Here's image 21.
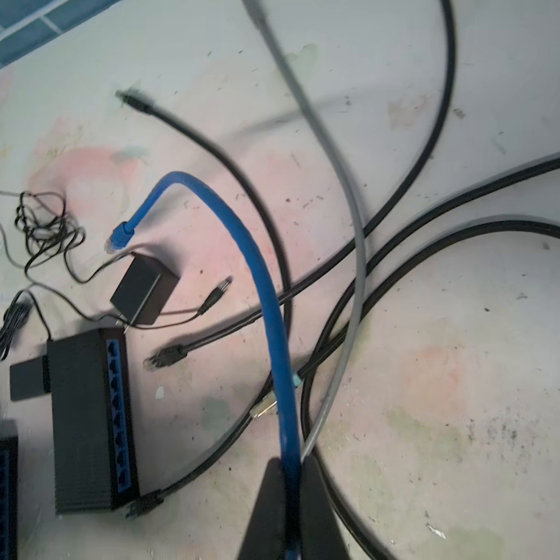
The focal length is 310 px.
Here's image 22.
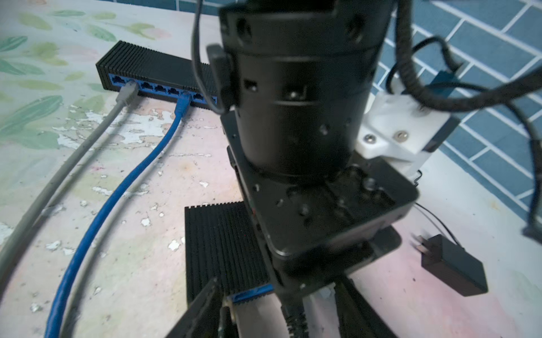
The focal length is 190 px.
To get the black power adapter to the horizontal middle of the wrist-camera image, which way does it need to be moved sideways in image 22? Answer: Left.
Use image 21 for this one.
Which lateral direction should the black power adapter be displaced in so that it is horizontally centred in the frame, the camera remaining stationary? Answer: Right.
